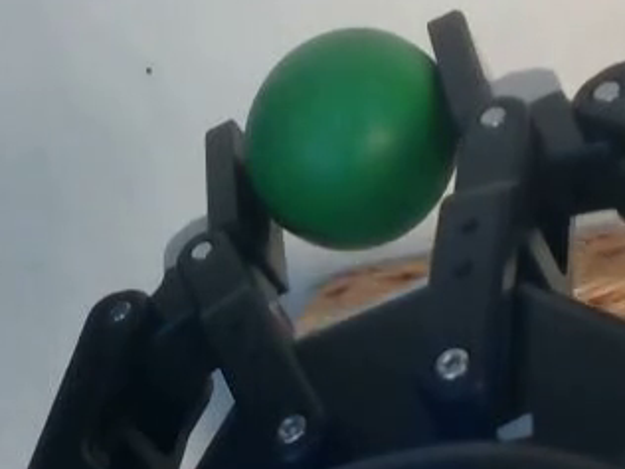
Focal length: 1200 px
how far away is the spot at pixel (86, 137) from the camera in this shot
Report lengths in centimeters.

About 44.3 cm.

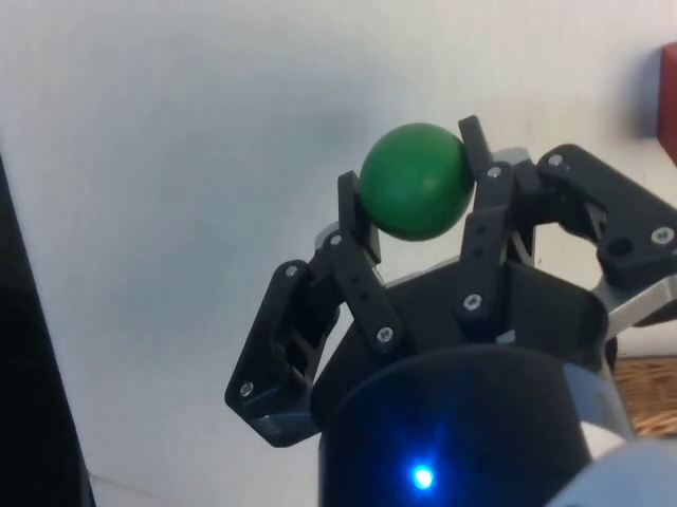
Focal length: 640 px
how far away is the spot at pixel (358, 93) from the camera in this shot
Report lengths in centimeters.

About 30.6 cm.

